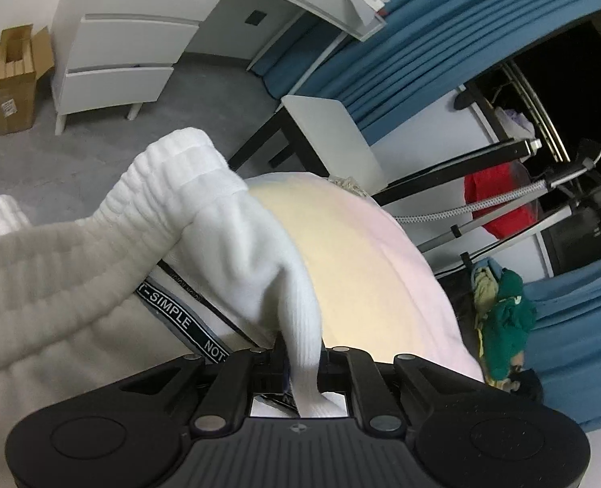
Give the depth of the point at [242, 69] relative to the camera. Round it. 161 cm.
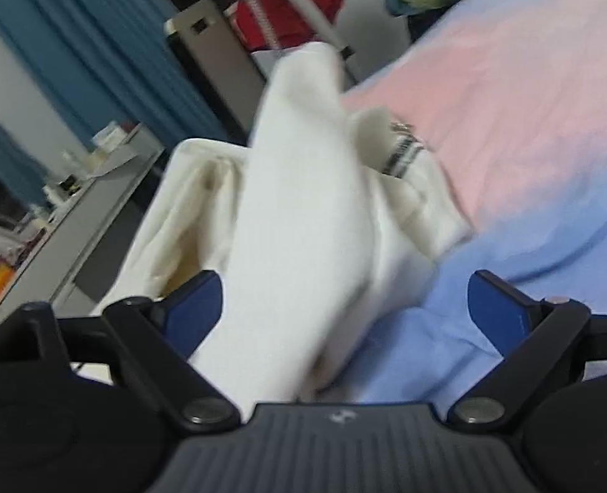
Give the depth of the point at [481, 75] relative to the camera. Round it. 44 cm.
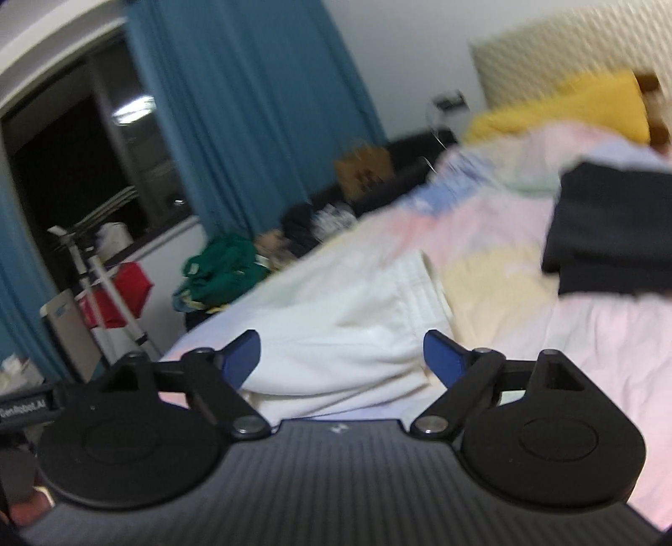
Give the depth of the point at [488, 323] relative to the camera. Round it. 39 cm.
